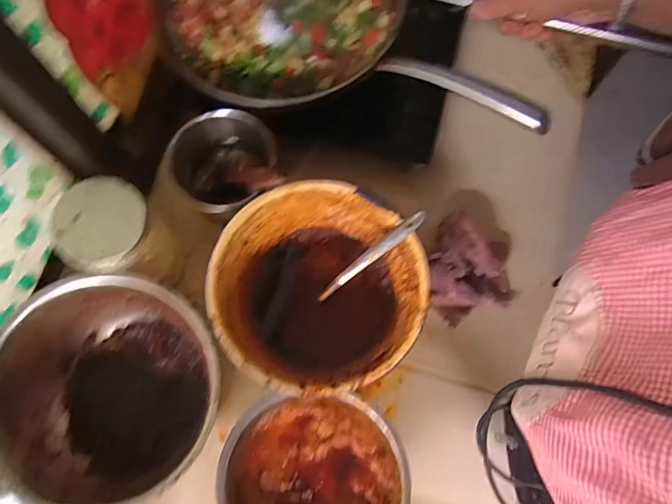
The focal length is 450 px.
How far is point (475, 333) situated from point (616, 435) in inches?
13.62

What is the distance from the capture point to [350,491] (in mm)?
523

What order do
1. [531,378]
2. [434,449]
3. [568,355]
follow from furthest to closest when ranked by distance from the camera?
[434,449] > [531,378] > [568,355]

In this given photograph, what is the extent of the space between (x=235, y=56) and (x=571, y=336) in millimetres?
535

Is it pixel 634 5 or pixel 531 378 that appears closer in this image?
pixel 531 378

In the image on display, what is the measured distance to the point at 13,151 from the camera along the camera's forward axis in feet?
1.638

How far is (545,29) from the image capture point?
1.709ft

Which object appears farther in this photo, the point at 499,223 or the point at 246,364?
the point at 499,223

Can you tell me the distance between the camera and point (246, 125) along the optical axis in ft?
2.020

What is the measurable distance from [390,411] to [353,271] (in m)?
0.192

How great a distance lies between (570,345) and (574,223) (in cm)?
41.0

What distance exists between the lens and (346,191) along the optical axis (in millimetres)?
555

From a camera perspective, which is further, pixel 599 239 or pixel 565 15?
pixel 565 15

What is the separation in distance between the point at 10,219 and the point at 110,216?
12.5 cm

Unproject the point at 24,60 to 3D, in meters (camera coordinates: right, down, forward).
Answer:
(-0.291, -0.177, 0.429)

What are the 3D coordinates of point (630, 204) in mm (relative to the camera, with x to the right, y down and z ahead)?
(221, -35, 346)

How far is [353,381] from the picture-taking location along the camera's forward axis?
1.575 feet

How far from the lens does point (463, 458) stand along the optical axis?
1.853 ft

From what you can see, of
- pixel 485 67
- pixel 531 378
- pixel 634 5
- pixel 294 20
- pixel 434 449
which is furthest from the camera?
pixel 485 67

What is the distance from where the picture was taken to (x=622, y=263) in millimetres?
326

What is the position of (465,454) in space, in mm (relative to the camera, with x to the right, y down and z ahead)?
(166, 260, 566)

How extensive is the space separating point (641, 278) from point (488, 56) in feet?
1.740

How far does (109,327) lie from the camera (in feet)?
1.936
